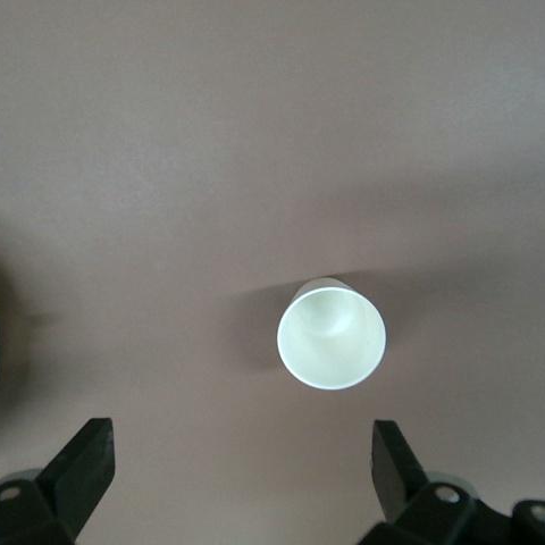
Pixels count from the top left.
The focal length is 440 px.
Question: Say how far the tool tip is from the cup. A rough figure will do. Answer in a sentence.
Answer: The cup is located 24 cm from the end effector's fingertips.

